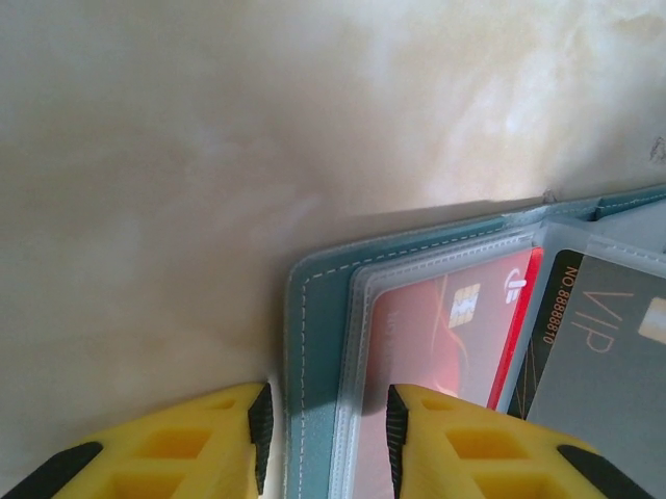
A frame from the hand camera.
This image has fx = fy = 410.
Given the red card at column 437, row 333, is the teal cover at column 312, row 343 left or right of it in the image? Left.
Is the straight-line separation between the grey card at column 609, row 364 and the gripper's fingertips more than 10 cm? No.
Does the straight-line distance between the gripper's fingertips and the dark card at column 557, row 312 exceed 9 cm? No.
